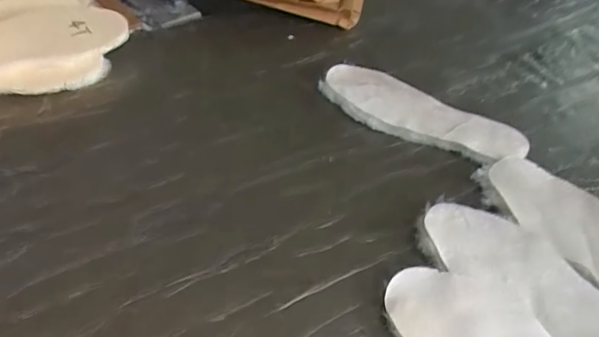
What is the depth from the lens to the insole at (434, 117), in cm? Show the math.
Edges: (325, 73), (524, 158)
Physical size across the line of sight ≈ 27.0 cm
Size in the image = √((524 − 325)² + (158 − 73)²) = 216 px
Focal length ≈ 450 px
Distance from the camera = focal length × physical size ÷ size in the image = 450 × 27.0 ÷ 216 = 56.2 cm
